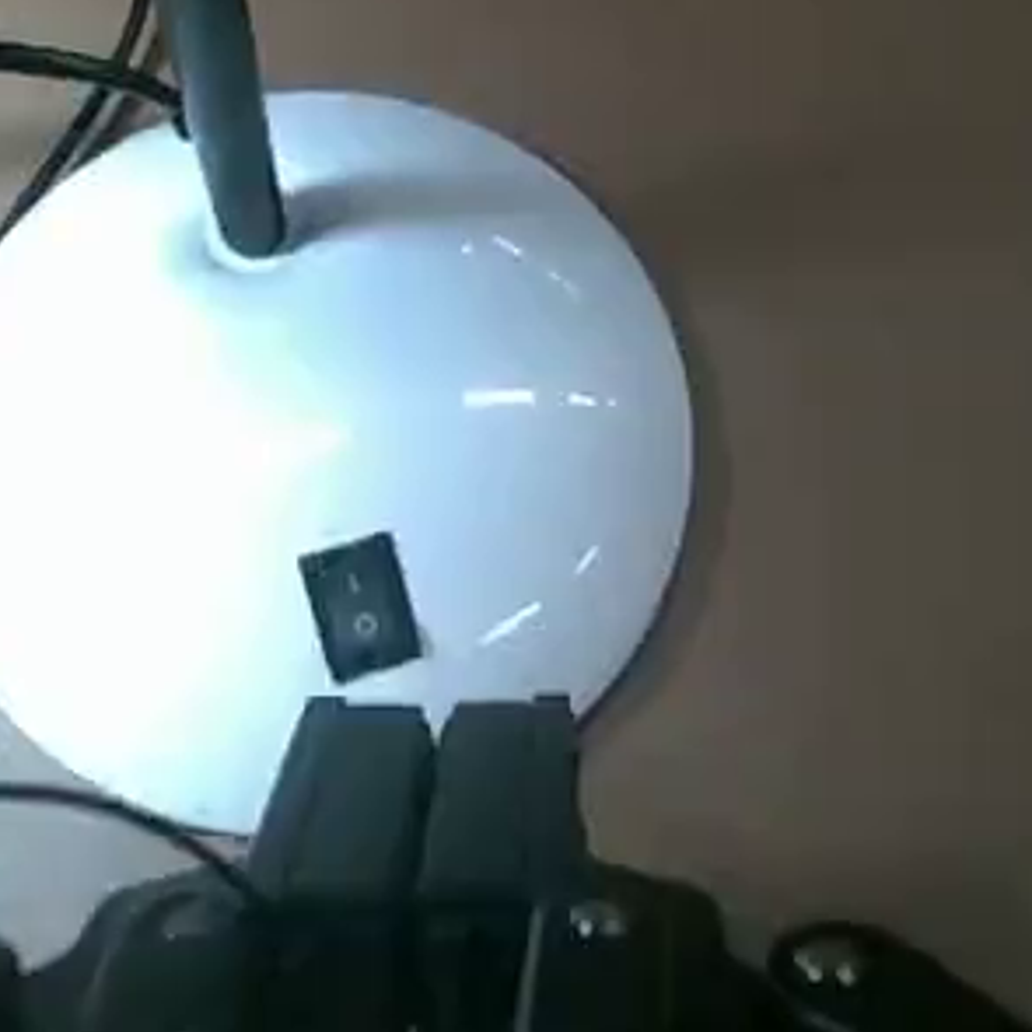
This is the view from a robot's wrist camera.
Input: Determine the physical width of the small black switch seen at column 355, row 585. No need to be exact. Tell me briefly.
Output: 15 mm
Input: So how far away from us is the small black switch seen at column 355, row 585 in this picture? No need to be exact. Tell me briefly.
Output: Roughly 215 mm.
